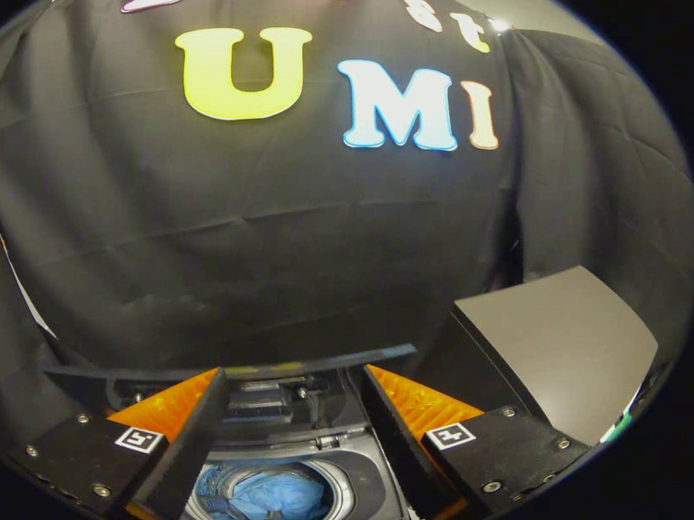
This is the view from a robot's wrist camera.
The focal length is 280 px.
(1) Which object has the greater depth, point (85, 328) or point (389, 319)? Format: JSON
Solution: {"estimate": "point (389, 319)"}
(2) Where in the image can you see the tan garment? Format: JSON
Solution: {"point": null}
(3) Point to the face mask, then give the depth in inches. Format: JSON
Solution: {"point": null, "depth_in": null}
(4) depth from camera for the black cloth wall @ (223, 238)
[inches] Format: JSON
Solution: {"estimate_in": 22.8}
